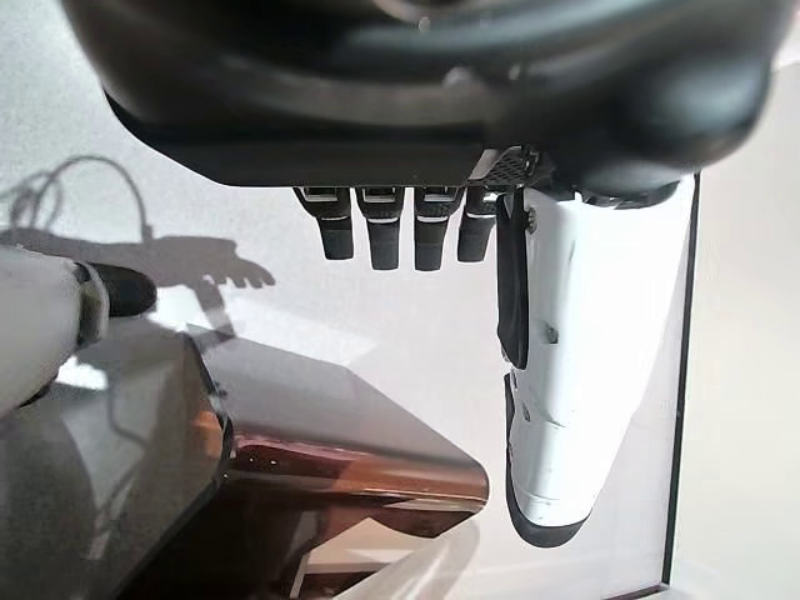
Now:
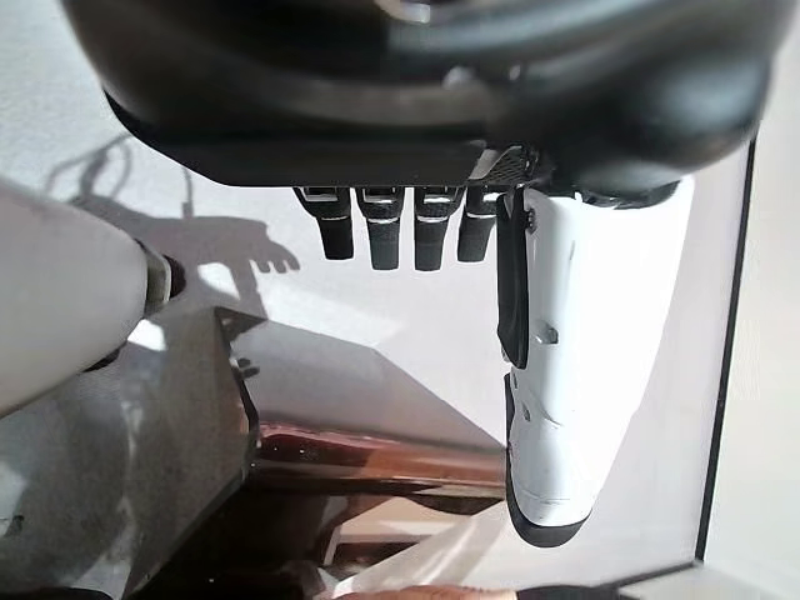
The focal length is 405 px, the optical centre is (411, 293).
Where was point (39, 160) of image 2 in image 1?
[7, 171]
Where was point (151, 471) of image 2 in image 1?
[109, 497]
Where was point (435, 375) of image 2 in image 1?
[407, 395]
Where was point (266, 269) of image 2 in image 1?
[242, 284]
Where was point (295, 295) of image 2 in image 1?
[268, 313]
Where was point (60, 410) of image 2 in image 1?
[13, 431]
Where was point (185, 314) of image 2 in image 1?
[153, 331]
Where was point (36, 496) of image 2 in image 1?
out of view
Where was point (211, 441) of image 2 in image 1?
[175, 464]
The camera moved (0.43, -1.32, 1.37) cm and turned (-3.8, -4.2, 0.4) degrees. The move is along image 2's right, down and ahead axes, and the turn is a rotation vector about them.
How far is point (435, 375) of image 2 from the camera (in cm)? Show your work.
Match in image 1: (407, 395)
Lens distortion: small
Without the rotation = (407, 395) rotated by (3.8, 4.2, -0.4) degrees = (437, 367)
Parallax in y = 367 - 375 = -8 px, too small to triangulate
Depth ≈ 82.8 cm
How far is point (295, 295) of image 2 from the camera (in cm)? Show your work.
Match in image 1: (268, 313)
Lens distortion: small
Without the rotation = (268, 313) rotated by (3.8, 4.2, -0.4) degrees = (301, 287)
Parallax in y = 287 - 295 = -8 px, too small to triangulate
Depth ≈ 66.0 cm
